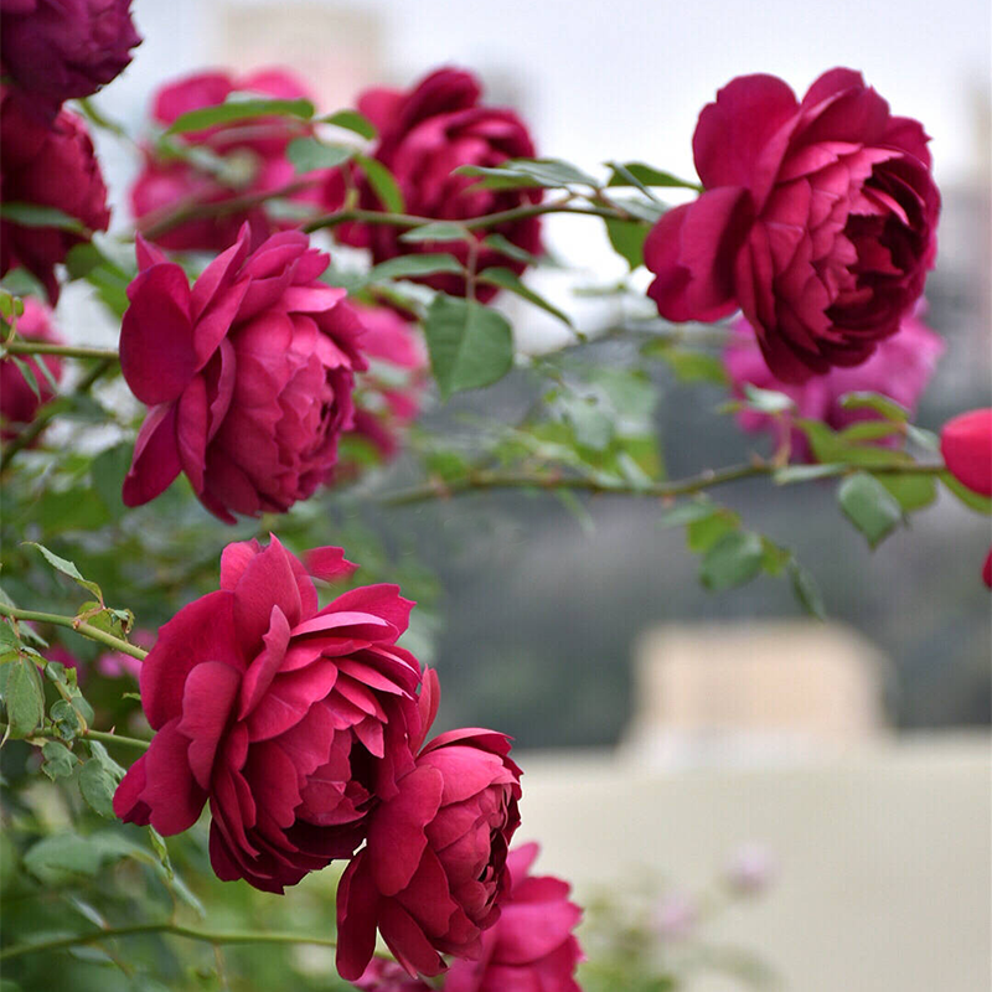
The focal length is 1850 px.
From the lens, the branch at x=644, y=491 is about 59.7 centimeters away.
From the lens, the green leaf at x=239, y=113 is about 54.4 centimeters away.
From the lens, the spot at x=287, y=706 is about 37.9 centimeters away.
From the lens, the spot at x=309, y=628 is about 38.4 centimeters away.
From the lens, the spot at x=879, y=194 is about 47.0 centimeters away.
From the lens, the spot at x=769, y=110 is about 46.8 centimeters away.
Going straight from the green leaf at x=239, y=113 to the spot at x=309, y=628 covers 21.6 centimeters.
